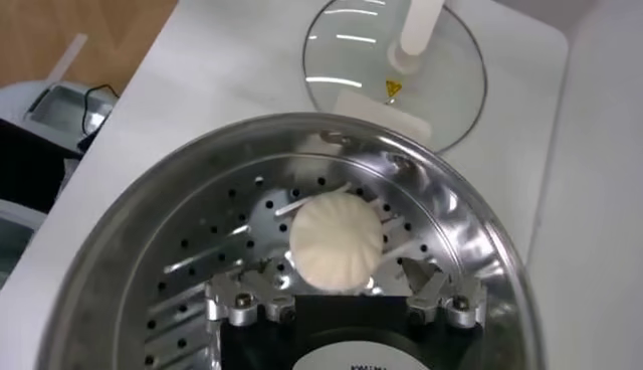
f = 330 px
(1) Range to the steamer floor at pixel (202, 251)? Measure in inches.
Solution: 10.4 inches
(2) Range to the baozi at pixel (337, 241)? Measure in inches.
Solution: 9.2 inches
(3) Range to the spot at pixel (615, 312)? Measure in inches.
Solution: 12.9 inches
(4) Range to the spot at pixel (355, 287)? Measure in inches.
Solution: 10.7 inches
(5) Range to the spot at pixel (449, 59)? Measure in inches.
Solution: 20.0 inches
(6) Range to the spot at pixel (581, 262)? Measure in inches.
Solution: 15.2 inches
